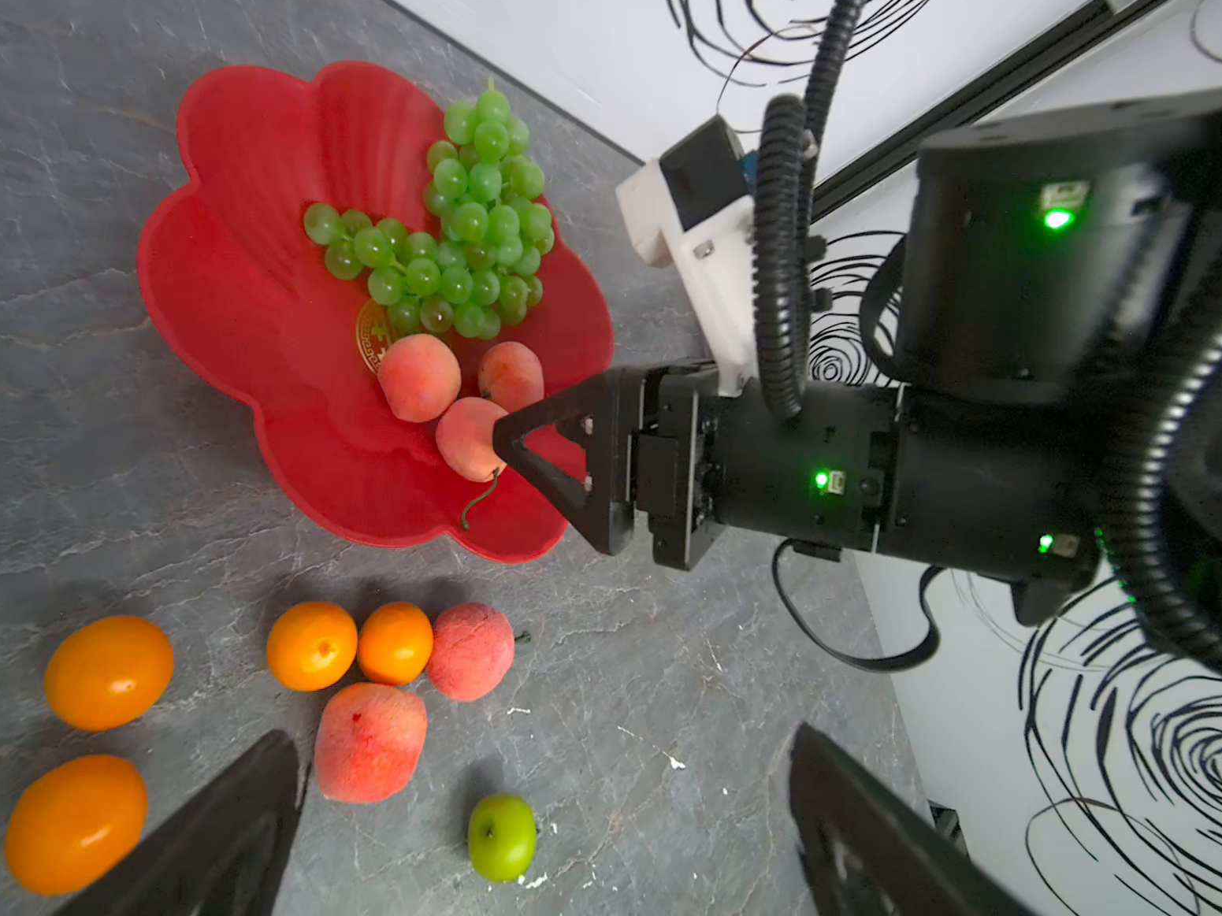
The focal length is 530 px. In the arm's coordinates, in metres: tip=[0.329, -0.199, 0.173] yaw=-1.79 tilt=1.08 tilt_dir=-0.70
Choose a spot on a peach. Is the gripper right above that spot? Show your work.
Peach: at (370, 740)
Going straight down, the gripper lands at: (274, 727)
Error right in the image ≈ 0.025 m
Error up in the image ≈ -0.004 m
Image right, in the arm's axes = (cos(yaw), sin(yaw)) = (cos(-1.79), sin(-1.79)) = (-0.217, -0.976)
Image up, in the arm's axes = (-sin(yaw), cos(yaw)) = (0.976, -0.217)
Move = error right × image right + error up × image up = 0.025 × (-0.217, -0.976) + (-0.004) × (0.976, -0.217) = (-0.009, -0.024) m
Goal = tip + move = (0.329, -0.199) + (-0.009, -0.024) = (0.320, -0.223) m
Length of the move = √((-0.009)² + (-0.024)²) = 0.026 m
Lined up (within 0.02 m)? 0.026 ≥ 0.02, so no
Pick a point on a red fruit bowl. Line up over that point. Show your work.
Red fruit bowl: at (286, 142)
Going straight down, the gripper lands at: (274, 727)
Error right in the image ≈ -0.051 m (measured in the arm's xy plane; from this camera angle, the point appears right of the landing spot)
Error up in the image ≈ 0.238 m
Image right, in the arm's axes = (cos(yaw), sin(yaw)) = (cos(-1.79), sin(-1.79)) = (-0.217, -0.976)
Image up, in the arm's axes = (-sin(yaw), cos(yaw)) = (0.976, -0.217)
Move = error right × image right + error up × image up = -0.051 × (-0.217, -0.976) + 0.238 × (0.976, -0.217) = (0.243, -0.002) m
Goal = tip + move = (0.329, -0.199) + (0.243, -0.002) = (0.572, -0.201) m
Length of the move = √(0.243² + (-0.002)²) = 0.243 m
Lined up to begin with (within 0.02 m)? 0.243 ≥ 0.02, so no
